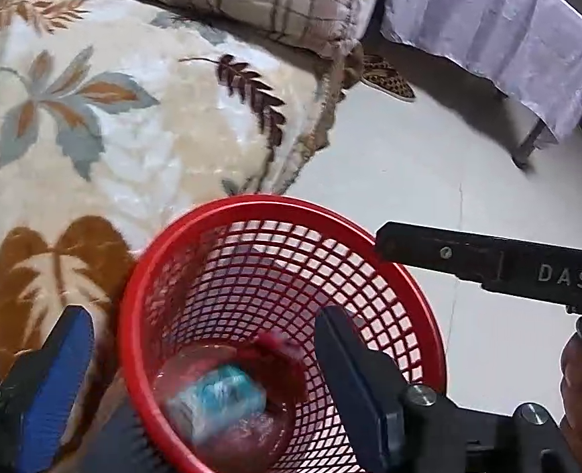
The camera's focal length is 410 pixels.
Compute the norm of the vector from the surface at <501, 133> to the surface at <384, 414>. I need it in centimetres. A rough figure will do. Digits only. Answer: 215
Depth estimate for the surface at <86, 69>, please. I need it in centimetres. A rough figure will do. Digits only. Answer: 31
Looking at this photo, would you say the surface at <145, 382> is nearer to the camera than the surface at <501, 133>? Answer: yes
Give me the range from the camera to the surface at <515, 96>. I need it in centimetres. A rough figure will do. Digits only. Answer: 157
